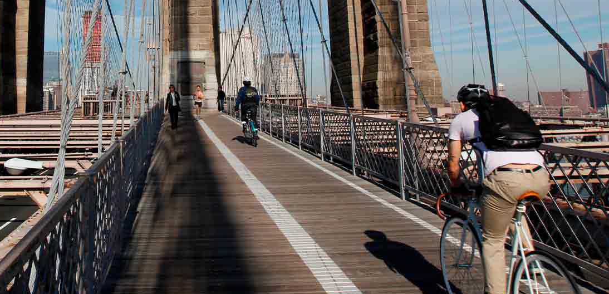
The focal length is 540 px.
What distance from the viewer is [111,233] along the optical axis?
381 centimetres

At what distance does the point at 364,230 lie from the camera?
16.6 ft

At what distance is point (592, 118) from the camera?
1006 centimetres

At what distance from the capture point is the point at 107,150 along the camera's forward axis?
396cm

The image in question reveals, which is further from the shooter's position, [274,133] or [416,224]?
[274,133]

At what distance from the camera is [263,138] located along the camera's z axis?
45.2 feet

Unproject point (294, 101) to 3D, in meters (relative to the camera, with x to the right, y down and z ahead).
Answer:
(-0.59, -2.14, 25.25)

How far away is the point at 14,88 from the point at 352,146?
1303 cm

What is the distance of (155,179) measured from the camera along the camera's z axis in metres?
7.44

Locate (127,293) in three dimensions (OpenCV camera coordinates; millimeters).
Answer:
(-1118, 916, 3382)

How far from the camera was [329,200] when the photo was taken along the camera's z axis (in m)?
6.32

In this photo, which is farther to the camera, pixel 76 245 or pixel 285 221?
pixel 285 221

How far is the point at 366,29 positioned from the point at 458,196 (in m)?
16.5

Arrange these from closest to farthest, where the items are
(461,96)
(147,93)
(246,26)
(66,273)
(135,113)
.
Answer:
(66,273), (461,96), (135,113), (147,93), (246,26)

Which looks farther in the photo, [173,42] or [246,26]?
[246,26]

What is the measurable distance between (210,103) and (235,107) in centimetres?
127

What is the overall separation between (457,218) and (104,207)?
2.14 metres

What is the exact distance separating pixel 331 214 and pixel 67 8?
3365 mm

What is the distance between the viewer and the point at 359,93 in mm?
19787

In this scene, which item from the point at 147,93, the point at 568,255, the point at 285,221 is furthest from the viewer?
the point at 147,93

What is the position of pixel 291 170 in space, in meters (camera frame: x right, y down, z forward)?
(-0.25, 0.34, 8.40)

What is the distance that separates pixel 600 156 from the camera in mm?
3808

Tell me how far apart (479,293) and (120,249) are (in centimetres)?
257
